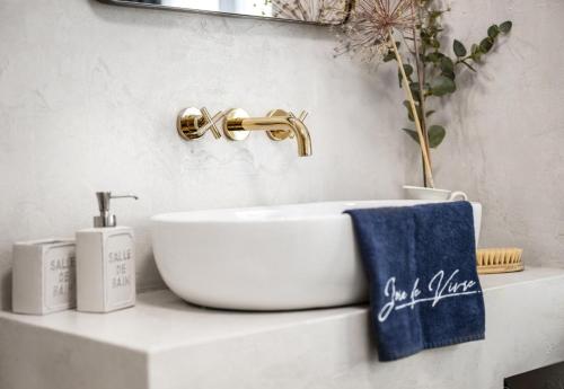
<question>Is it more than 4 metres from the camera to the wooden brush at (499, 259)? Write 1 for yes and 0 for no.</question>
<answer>0</answer>
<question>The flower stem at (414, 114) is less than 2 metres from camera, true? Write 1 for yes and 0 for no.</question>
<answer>0</answer>
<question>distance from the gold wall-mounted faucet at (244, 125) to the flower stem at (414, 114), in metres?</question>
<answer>0.40 metres</answer>
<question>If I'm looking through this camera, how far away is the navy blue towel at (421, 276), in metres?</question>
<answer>1.96 metres</answer>
